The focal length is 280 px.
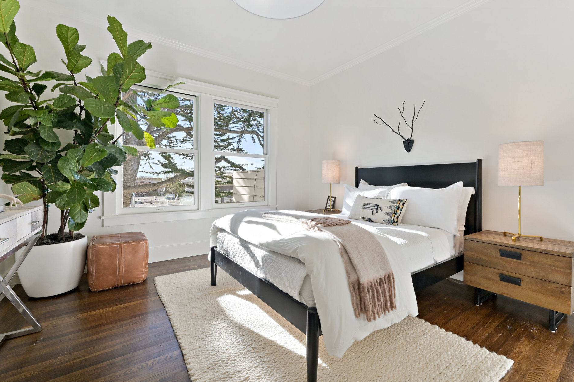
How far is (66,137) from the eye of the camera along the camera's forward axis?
2.87 m

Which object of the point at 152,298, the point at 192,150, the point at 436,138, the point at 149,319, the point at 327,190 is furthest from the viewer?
the point at 327,190

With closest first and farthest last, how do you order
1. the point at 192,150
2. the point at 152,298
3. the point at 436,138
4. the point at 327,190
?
the point at 152,298 → the point at 436,138 → the point at 192,150 → the point at 327,190

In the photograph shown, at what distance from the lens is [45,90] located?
281 cm

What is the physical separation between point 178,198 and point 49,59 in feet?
6.25

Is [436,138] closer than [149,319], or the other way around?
[149,319]

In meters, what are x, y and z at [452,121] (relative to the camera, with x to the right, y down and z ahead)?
(1.71, -0.71, 2.83)

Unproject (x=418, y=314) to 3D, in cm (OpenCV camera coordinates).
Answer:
(98, 93, 205)

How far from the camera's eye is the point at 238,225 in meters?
2.23

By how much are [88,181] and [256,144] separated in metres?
2.39

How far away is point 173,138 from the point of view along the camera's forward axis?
3592 millimetres

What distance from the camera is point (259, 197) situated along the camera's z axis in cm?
430

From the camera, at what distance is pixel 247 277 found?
6.61 feet

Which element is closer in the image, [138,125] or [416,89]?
[138,125]

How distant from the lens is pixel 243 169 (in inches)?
164

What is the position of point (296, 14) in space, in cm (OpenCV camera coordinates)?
(7, -132, 207)

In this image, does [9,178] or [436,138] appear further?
[436,138]

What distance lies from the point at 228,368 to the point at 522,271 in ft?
6.75

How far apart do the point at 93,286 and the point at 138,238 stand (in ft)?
1.77

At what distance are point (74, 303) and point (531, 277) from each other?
11.4 feet

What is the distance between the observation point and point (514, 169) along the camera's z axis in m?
2.07

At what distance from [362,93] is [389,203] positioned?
1856mm

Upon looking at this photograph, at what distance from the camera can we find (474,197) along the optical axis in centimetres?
259
